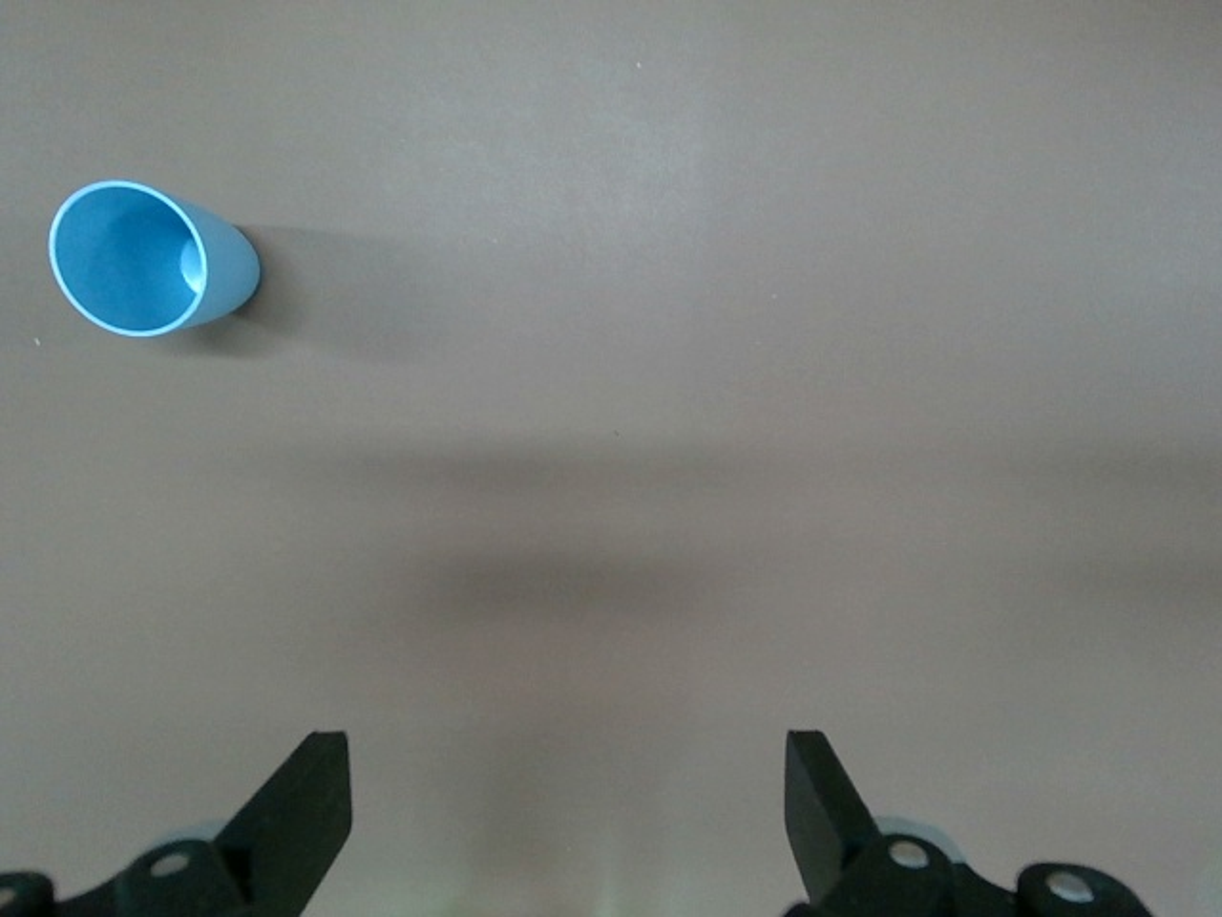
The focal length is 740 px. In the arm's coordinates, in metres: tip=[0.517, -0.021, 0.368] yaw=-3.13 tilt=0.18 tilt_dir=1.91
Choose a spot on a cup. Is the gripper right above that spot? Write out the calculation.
Cup: pixel (149, 260)
Spot straight below the gripper: (570, 418)
Error right in the image: about -0.255 m
Error up in the image: about 0.115 m
Image right, in the arm's axes = (cos(yaw), sin(yaw)) = (cos(-3.13), sin(-3.13)) = (-1.000, -0.012)
Image up, in the arm's axes = (-sin(yaw), cos(yaw)) = (0.012, -1.000)
Move = error right * image right + error up * image up = -0.255 * (-1.000, -0.012) + 0.115 * (0.012, -1.000) = (0.256, -0.112) m
Goal = tip + move = (0.517, -0.021) + (0.256, -0.112) = (0.773, -0.133) m
Distance to move = sqrt(0.256^2 + (-0.112)^2) = 0.279 m
Lined up (within 0.02 m)? 0.279 >= 0.02, so no
